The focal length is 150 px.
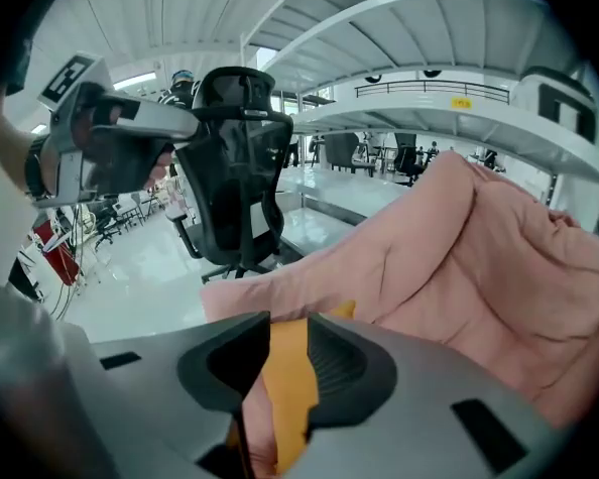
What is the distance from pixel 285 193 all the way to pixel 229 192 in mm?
1184

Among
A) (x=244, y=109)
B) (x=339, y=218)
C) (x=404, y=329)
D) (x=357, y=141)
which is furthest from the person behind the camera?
(x=339, y=218)

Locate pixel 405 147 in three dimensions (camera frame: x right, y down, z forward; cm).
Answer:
(146.6, -124.4, 165.2)

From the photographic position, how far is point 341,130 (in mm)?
1067

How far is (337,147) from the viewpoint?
1.32m

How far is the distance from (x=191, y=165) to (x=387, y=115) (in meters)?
0.86

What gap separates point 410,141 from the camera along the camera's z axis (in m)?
1.74

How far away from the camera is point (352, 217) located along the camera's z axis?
1405mm

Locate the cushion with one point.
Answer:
(288, 378)

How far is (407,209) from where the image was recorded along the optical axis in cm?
28.0

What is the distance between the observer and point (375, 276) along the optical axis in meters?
0.30

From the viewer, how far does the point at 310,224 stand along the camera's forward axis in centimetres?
145.9

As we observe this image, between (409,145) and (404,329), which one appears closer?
(404,329)

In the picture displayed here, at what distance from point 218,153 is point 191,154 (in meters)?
0.09

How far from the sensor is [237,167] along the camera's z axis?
20.59 inches

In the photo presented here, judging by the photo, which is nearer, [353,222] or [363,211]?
[363,211]

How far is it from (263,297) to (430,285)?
351 mm

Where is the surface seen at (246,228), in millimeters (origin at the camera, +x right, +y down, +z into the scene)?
(-230, -48, 633)
